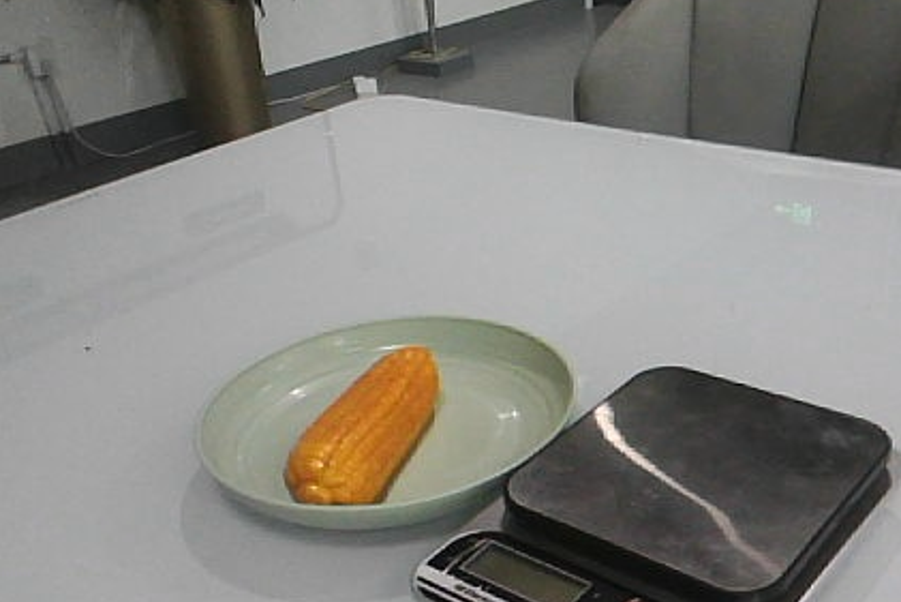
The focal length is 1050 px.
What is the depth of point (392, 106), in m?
1.191
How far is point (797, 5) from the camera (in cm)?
121.9
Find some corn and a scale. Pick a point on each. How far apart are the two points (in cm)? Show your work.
Corn: at (349, 455), depth ~ 49.4 cm
Scale: at (700, 493), depth ~ 45.2 cm
Gap in the image plane ~ 16.0 cm
Depth gap = 49.4 - 45.2 = 4.2 cm
Straight-line distance = sqrt(gap in the image plane**2 + depth gap**2) = sqrt(16.0**2 + 4.2**2) = 16.5 cm
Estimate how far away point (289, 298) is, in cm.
75.1
